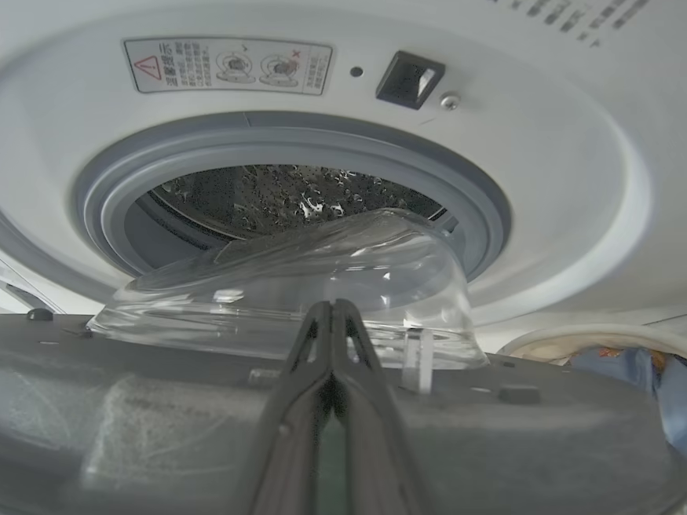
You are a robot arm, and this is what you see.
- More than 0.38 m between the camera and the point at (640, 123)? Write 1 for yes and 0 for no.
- 0
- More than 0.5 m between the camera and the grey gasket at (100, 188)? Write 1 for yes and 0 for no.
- 0
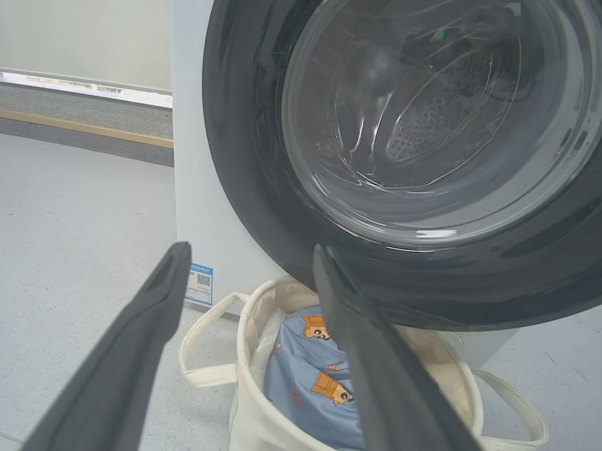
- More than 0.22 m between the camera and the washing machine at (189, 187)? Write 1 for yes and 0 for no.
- 1
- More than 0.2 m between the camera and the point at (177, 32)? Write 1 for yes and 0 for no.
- 1
